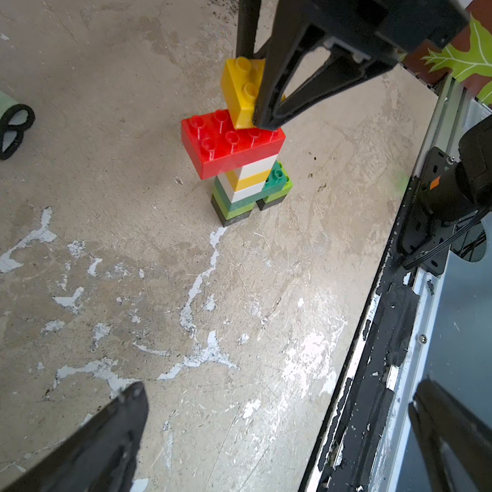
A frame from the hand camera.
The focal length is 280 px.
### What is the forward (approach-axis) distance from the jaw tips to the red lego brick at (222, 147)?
Roughly 12.0 cm ahead of the tips.

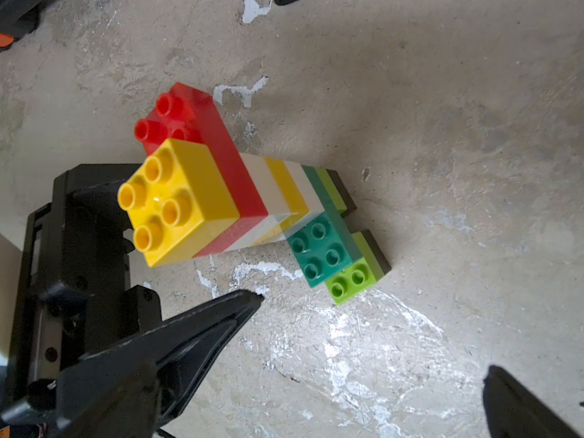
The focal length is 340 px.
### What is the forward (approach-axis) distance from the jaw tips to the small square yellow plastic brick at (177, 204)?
Roughly 3.7 cm ahead of the tips.

